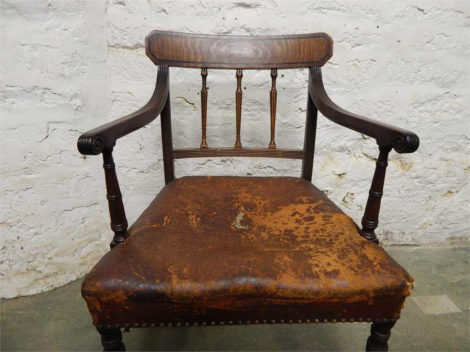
Input: Tell me the distance between the camera and the brass tack trim. Tell me briefly.
Output: That's 59.9cm.
Input: Give me the depth of pixel (353, 267). Tell me briefly.
Output: 58.2cm.
Input: Would pixel (139, 238) be more than 140cm from the camera in this shot? Return a boolean.
Output: False
Input: Distance of pixel (309, 255) from the lens? Tell me briefly.
Output: Looks like 60.7cm.
